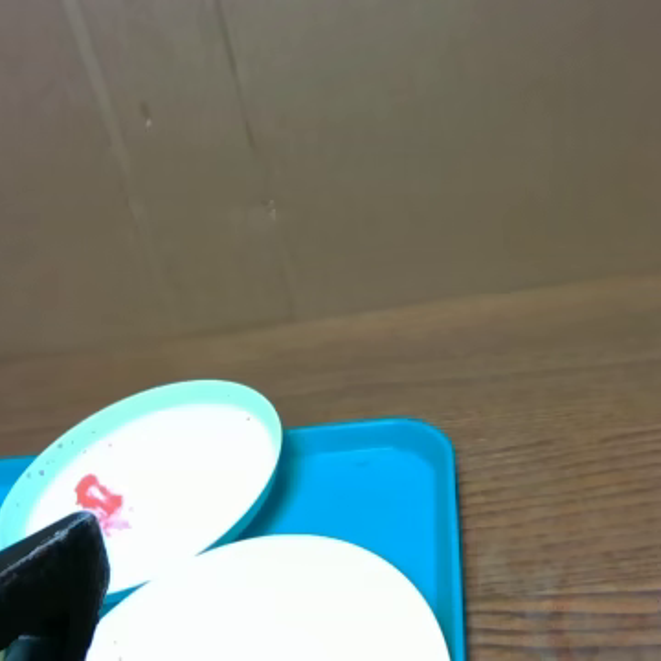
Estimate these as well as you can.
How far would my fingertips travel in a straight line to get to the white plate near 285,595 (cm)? 24.3 centimetres.
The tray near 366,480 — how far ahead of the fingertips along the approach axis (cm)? 23.8 centimetres.
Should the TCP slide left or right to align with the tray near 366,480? Left.
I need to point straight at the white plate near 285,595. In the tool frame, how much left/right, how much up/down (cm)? Left: 5.4 centimetres; down: 18.3 centimetres.
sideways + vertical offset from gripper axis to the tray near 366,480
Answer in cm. Left: 1.5 centimetres; down: 17.8 centimetres.
